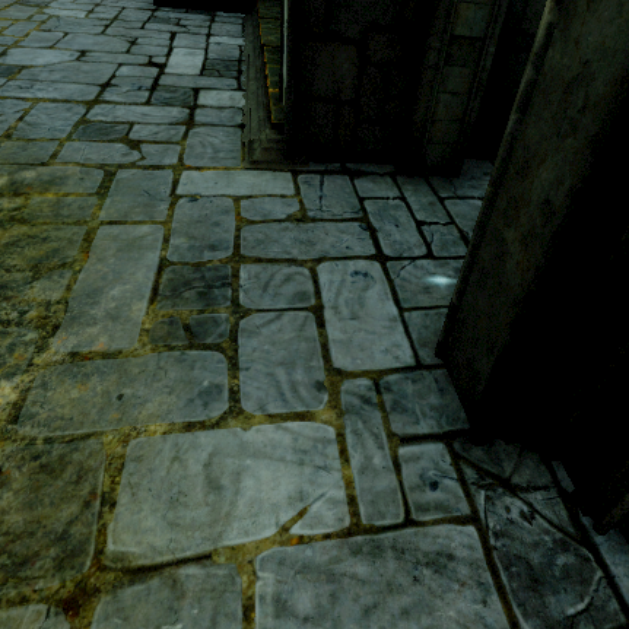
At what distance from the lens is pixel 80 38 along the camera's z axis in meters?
6.21

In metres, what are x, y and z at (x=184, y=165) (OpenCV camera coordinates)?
(-1.07, -1.26, 3.90)

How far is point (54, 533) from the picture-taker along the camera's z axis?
1899 millimetres

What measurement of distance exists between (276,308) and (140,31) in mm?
6189

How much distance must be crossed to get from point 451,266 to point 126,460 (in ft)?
7.23

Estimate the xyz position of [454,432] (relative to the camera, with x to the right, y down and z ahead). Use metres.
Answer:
(0.67, 0.55, 2.23)

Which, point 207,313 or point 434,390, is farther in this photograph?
point 207,313

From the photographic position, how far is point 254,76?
5475 mm

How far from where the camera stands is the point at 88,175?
369 cm

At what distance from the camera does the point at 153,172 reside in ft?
12.5

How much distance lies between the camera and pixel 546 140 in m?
1.47

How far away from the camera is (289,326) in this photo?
2663 mm

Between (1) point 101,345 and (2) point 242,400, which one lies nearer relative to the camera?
(2) point 242,400

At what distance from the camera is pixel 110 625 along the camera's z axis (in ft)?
5.60

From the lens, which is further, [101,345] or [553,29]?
[101,345]

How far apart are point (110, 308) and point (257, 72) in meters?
3.99

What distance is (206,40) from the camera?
668cm

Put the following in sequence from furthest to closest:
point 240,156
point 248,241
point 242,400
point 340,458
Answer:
1. point 240,156
2. point 248,241
3. point 242,400
4. point 340,458

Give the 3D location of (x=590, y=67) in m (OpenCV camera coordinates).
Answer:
(0.82, -0.73, 1.23)

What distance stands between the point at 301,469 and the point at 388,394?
0.57 metres

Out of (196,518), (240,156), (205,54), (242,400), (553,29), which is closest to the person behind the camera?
(553,29)

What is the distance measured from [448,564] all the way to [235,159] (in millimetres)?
3394

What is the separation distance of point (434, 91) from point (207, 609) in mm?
3540
